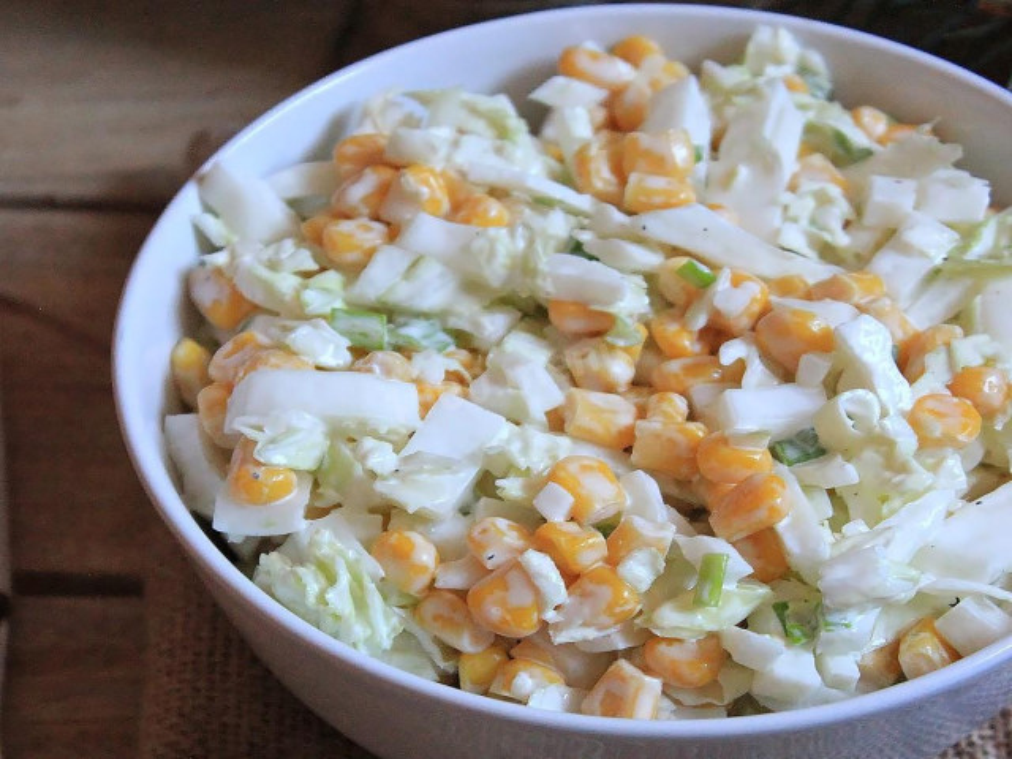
Between the spot at pixel (878, 70) and the yellow corn kernel @ (750, 506), the one that comes first in depth is the yellow corn kernel @ (750, 506).
Between the spot at pixel (427, 201) and the spot at pixel (492, 644), the lens is nearest to the spot at pixel (492, 644).
The camera is separated from the chopped white cabbage @ (725, 242) by 24 cm.
From the viewpoint of this photo, the spot at pixel (990, 122) is 26 cm away.
A string stretched from the chopped white cabbage @ (725, 242) to the spot at pixel (427, 201) would measure 4 cm.
In the real scene, the spot at pixel (878, 70) and the yellow corn kernel @ (750, 506) are separated by 9 cm, point to point.
